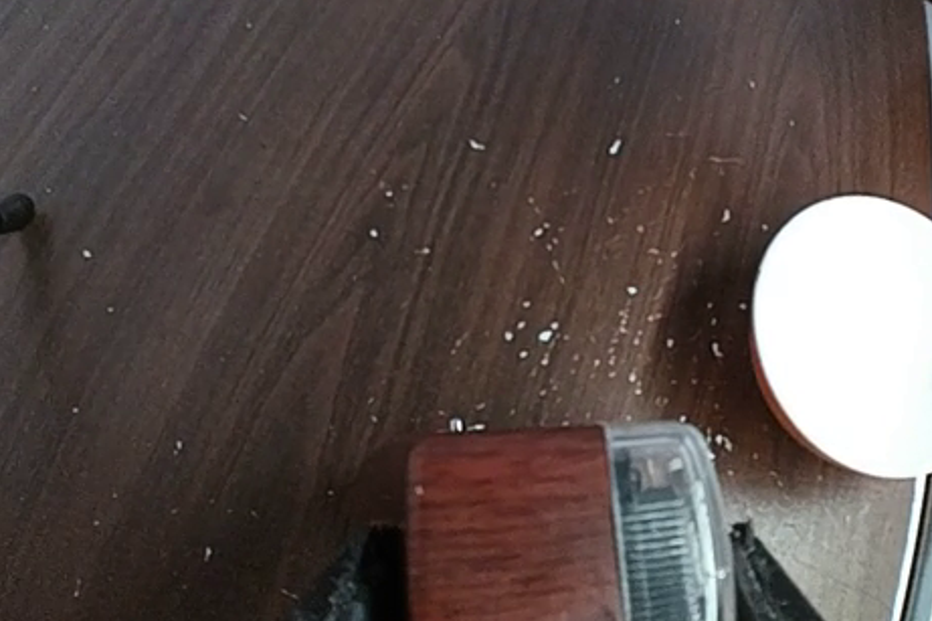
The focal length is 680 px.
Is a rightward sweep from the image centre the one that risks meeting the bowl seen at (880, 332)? yes
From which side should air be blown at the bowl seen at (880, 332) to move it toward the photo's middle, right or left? right
